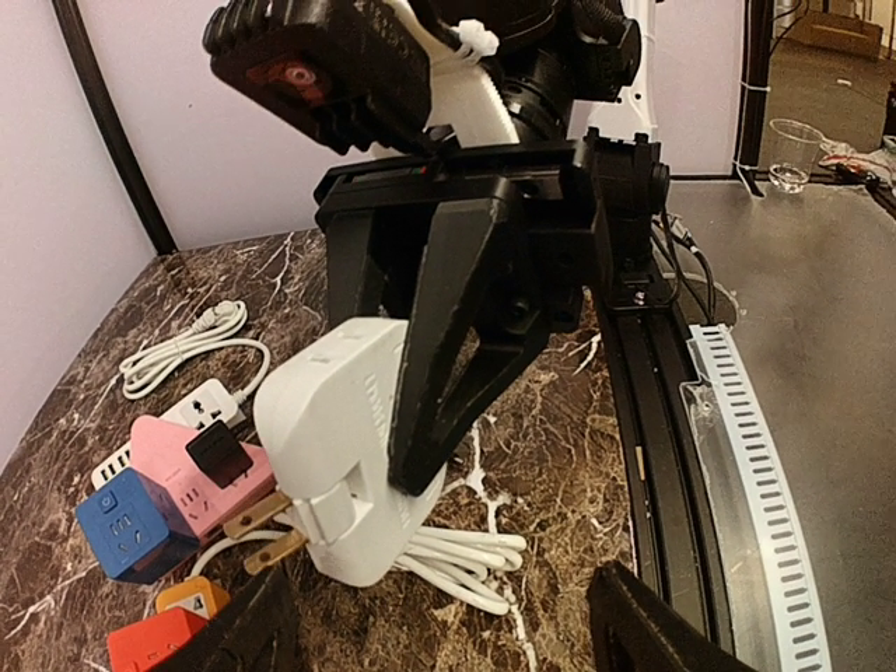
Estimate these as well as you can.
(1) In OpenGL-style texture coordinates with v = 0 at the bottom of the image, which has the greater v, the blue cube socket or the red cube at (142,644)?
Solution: the blue cube socket
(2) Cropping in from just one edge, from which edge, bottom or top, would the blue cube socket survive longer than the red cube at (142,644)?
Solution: bottom
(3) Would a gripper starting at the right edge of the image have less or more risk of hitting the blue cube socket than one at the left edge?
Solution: less
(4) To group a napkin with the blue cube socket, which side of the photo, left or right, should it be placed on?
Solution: left
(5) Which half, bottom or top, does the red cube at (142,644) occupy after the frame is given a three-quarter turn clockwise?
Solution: bottom
